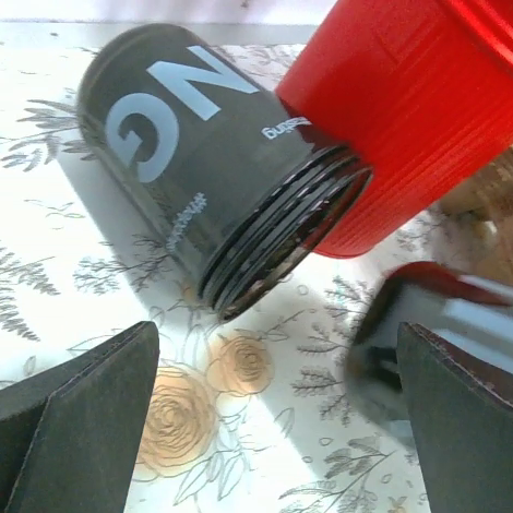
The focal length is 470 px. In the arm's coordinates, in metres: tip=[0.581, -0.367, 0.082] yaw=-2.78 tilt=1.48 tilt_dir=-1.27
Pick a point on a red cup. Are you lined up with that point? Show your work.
Red cup: pixel (427, 79)
Spot straight below the gripper: (201, 383)
Offset right in the image ≈ 0.032 m
Offset up in the image ≈ 0.087 m
Image right, in the arm's axes = (cos(yaw), sin(yaw)) = (cos(-2.78), sin(-2.78)) = (-0.935, -0.354)
Image up, in the arm's axes = (-sin(yaw), cos(yaw)) = (0.354, -0.935)
Move = offset right × image right + offset up × image up = 0.032 × (-0.935, -0.354) + 0.087 × (0.354, -0.935) = (0.001, -0.093) m
Target = tip + move = (0.581, -0.367) + (0.001, -0.093) = (0.582, -0.460) m
Length of the move = √(0.001² + (-0.093)²) = 0.093 m
Lined up (within 0.02 m)? 0.093 ≥ 0.02, so no
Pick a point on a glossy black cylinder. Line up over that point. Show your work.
Glossy black cylinder: pixel (240, 180)
Spot straight below the gripper: (201, 383)
Offset right in the image ≈ -0.024 m (measured parallel to the ground, though from here the point appears right of the landing spot)
Offset up in the image ≈ 0.037 m
Image right, in the arm's axes = (cos(yaw), sin(yaw)) = (cos(-2.78), sin(-2.78)) = (-0.935, -0.354)
Image up, in the arm's axes = (-sin(yaw), cos(yaw)) = (0.354, -0.935)
Move = offset right × image right + offset up × image up = -0.024 × (-0.935, -0.354) + 0.037 × (0.354, -0.935) = (0.036, -0.026) m
Target = tip + move = (0.581, -0.367) + (0.036, -0.026) = (0.617, -0.393) m
Length of the move = √(0.036² + (-0.026)²) = 0.044 m
Lined up to begin with (within 0.02 m)? 0.044 ≥ 0.02, so no
